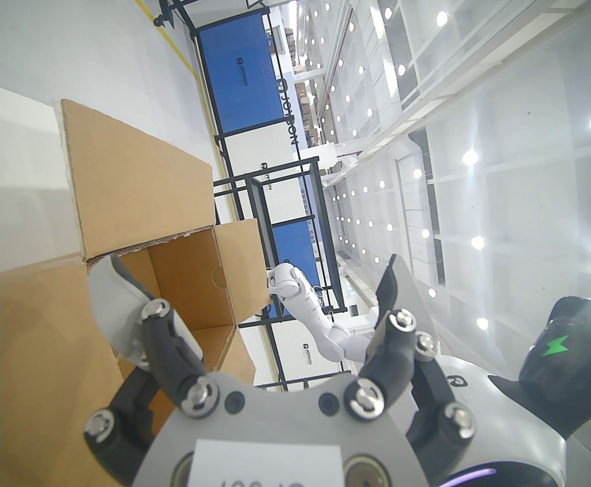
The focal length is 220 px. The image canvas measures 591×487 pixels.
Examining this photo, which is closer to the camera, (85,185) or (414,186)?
(85,185)

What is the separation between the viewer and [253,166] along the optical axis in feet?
10.04

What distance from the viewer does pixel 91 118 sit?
0.16 metres

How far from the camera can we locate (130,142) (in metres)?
0.20

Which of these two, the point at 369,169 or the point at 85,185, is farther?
the point at 369,169

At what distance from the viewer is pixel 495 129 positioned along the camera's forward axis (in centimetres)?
300.4

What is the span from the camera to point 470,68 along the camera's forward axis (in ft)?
9.34

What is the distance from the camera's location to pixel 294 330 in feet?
10.67

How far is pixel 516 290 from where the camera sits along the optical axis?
10.311ft

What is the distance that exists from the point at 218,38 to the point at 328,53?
3527 mm

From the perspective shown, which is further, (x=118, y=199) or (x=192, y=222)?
(x=192, y=222)

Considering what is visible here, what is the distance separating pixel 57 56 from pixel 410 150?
17.521 ft

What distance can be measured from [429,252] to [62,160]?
5.63 meters

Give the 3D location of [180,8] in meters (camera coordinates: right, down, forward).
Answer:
(-1.204, -2.812, 2.364)

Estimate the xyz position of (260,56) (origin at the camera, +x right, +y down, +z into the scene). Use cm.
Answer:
(-28.3, -247.3, 276.0)

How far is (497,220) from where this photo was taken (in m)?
3.23

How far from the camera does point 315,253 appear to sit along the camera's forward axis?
3.18m

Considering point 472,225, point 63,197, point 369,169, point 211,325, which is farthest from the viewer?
point 369,169

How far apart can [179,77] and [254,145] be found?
1117 millimetres

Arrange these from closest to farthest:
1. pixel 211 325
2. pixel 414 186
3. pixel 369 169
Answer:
pixel 211 325, pixel 414 186, pixel 369 169

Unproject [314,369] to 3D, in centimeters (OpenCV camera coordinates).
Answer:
(49.3, 187.6, 335.2)

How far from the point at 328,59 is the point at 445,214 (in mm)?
4541

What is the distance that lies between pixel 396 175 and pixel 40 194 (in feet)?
19.20
